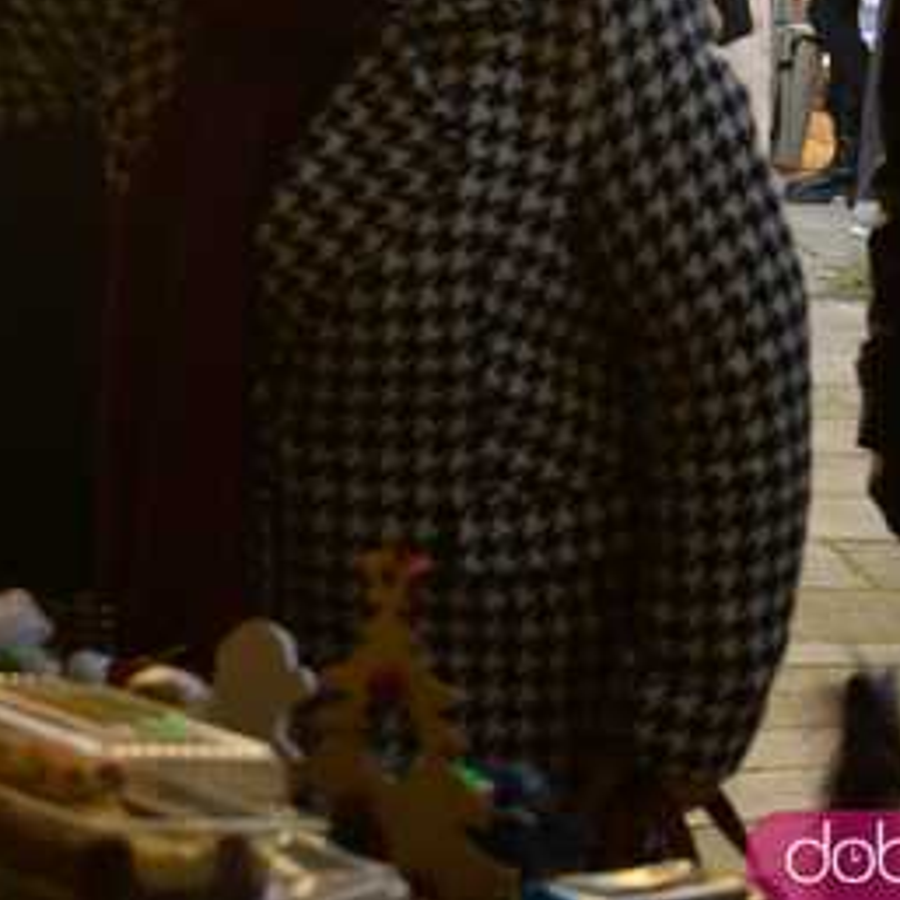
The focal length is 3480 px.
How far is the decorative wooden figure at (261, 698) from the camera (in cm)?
221.7
